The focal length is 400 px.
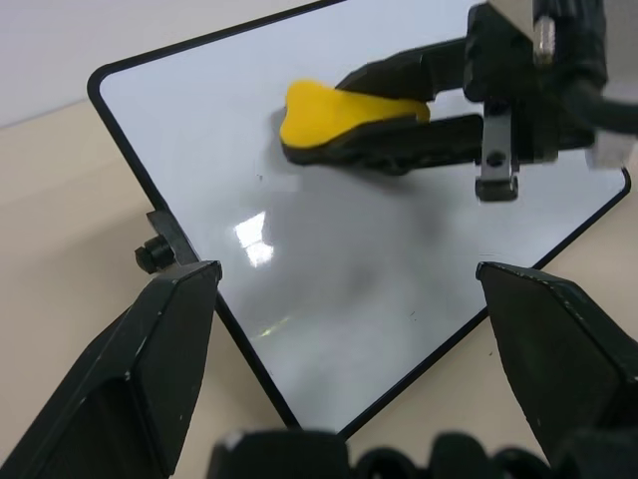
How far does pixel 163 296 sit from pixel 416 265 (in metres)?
0.142

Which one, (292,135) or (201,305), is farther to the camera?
(292,135)

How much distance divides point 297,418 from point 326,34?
18.5 cm

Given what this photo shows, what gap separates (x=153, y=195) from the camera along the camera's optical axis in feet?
0.508

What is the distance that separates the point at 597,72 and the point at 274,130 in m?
0.125

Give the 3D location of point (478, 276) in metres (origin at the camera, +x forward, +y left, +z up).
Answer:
(0.112, -0.046, -0.010)

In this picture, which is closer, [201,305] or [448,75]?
[201,305]

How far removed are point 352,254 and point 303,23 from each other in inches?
4.79

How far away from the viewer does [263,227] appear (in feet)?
0.559

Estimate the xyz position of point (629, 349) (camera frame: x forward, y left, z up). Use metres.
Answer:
(0.063, -0.050, -0.018)

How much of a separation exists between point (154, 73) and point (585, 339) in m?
0.175

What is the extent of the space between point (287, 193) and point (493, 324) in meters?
0.107

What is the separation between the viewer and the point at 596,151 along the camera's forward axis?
0.451 ft

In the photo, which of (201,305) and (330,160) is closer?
(201,305)

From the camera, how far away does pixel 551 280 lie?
0.078 metres

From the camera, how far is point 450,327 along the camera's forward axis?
0.630 feet

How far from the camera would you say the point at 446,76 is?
0.546ft

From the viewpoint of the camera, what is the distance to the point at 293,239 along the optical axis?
0.174 meters

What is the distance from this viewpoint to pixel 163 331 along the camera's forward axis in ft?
0.221

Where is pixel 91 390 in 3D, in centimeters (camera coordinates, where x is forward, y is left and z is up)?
(5.6, 3.3, -2.1)

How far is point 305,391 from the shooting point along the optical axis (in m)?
0.161
